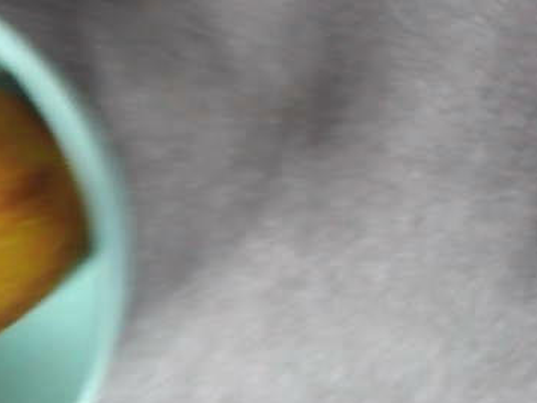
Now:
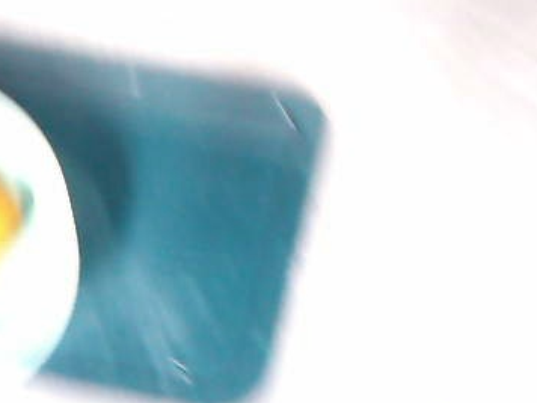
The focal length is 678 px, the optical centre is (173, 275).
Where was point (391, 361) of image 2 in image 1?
out of view
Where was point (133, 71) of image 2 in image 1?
out of view
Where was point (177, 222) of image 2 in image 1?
out of view
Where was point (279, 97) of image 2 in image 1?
out of view
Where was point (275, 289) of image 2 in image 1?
out of view
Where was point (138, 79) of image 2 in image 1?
out of view
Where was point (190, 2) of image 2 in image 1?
out of view
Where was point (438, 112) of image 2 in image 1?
out of view
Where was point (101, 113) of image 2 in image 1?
out of view
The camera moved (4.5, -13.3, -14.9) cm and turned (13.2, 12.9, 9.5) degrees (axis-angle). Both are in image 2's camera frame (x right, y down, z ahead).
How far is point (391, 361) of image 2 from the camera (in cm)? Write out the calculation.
In image 1: out of view, so can't triangulate
Depth by eye ≈ 31.9 cm
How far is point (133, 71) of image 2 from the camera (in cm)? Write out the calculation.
In image 1: out of view, so can't triangulate
Depth by eye ≈ 31.1 cm
